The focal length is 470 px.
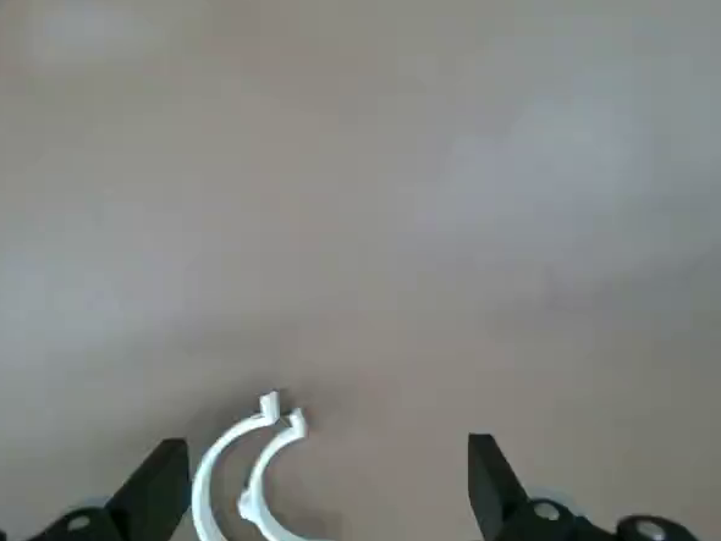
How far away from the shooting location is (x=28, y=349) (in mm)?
441

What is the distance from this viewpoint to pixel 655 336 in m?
0.429

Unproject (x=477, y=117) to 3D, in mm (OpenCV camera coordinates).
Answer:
(105, -137, 424)

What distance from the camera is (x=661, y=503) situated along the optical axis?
434 millimetres

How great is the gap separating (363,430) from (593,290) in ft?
0.810

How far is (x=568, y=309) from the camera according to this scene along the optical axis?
430 mm

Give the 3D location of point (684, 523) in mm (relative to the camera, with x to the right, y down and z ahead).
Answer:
(300, 234, 434)

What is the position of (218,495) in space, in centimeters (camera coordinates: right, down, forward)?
(-13.4, 21.3, 44.3)

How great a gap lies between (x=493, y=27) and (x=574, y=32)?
73mm

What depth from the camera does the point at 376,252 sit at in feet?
1.415

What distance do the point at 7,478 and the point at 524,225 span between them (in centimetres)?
54.1

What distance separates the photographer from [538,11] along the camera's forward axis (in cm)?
41.9

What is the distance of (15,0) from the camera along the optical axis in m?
0.427

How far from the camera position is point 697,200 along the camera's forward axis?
42.4 centimetres

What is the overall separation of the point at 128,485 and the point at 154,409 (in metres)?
0.367

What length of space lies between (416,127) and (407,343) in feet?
0.643

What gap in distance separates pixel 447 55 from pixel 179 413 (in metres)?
0.411

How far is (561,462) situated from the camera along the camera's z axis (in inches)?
17.13
